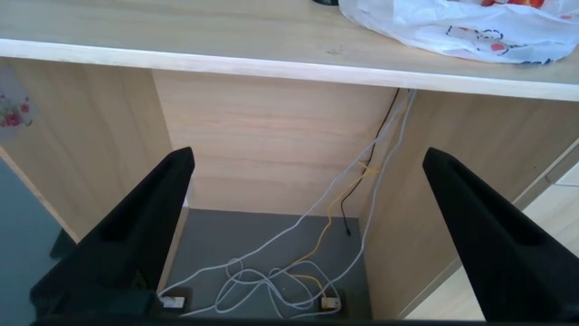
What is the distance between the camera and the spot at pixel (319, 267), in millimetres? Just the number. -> 1179
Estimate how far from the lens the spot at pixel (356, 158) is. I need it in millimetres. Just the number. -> 1066
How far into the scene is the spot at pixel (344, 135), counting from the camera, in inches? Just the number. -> 39.3
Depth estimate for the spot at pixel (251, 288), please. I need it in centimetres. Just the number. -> 111.5
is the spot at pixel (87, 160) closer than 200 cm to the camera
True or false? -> true
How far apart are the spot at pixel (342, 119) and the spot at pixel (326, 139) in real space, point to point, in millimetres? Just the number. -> 93
